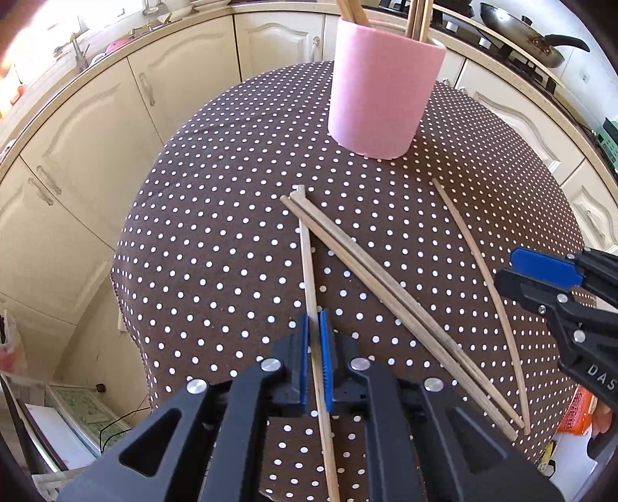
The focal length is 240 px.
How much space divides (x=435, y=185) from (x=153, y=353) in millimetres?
239

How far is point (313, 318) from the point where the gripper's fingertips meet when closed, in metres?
0.005

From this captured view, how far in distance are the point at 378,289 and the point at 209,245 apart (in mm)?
108

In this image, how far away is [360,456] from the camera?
0.314 ft

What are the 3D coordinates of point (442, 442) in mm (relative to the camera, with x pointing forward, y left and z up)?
(40, -34, -48)

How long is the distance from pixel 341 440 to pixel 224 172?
19.9 cm

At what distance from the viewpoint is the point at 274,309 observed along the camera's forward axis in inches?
5.10

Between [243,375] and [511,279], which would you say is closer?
[243,375]

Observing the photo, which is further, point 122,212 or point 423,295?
point 122,212

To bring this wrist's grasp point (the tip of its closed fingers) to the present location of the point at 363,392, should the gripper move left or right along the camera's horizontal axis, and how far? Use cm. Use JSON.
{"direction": "right", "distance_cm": 1.7}

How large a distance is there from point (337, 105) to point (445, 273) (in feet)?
0.493

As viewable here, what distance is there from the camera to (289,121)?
20.0 centimetres

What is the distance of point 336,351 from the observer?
8.8 cm

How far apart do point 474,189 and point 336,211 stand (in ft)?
0.464

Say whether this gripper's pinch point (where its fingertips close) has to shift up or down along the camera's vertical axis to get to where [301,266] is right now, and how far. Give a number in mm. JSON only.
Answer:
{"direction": "up", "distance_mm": 30}

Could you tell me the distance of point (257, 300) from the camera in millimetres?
131

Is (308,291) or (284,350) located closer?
(284,350)

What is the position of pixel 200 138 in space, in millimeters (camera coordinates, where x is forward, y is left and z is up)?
(188, 105, 114)

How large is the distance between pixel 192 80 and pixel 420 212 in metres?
0.899

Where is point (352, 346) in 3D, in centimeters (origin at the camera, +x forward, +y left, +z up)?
(9.2, -1.7, -3.6)

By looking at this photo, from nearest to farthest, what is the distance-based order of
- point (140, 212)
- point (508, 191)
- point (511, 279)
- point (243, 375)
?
1. point (243, 375)
2. point (511, 279)
3. point (140, 212)
4. point (508, 191)

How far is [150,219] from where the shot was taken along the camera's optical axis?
151 mm

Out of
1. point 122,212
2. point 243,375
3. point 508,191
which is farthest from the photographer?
point 122,212

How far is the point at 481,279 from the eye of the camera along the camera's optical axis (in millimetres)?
140

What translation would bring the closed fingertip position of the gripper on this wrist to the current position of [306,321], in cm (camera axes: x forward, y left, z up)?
(-2.1, 0.2, 0.5)

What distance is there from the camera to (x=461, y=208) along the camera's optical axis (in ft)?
0.546

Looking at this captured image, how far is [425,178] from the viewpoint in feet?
0.579
